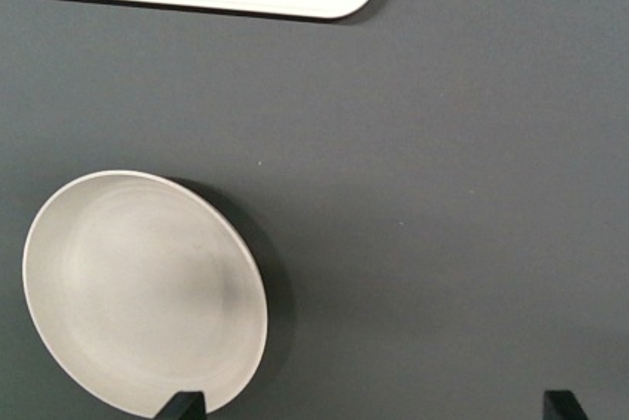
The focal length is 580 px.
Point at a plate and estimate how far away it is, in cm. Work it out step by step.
Location: (146, 294)
Endpoints: (50, 199), (240, 390)
Span in pixels = √((240 − 50)² + (390 − 199)²) = 269 px
Actual span ≈ 19.8 cm
Depth = focal length × actual span ÷ span in pixels = 580 × 19.8 ÷ 269 = 42.7 cm
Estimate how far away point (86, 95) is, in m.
0.419
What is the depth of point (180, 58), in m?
0.399
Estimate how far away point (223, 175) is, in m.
0.417
